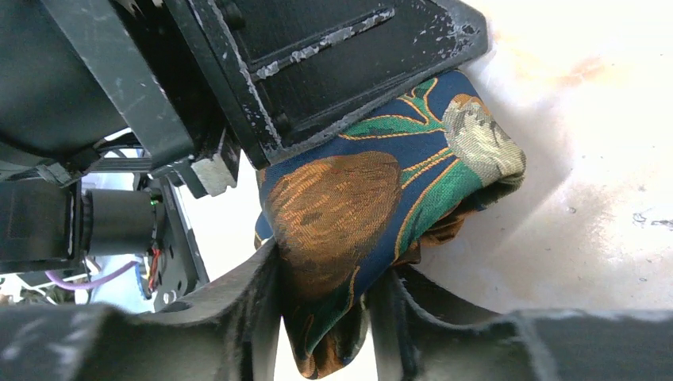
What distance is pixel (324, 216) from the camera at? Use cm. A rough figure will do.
10 centimeters.

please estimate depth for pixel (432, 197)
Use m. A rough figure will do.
0.10 meters.

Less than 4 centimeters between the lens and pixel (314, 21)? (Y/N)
N.

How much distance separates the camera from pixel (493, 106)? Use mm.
116 millimeters.

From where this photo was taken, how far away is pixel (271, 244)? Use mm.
113 millimeters.

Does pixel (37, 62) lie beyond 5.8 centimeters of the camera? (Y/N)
Y.

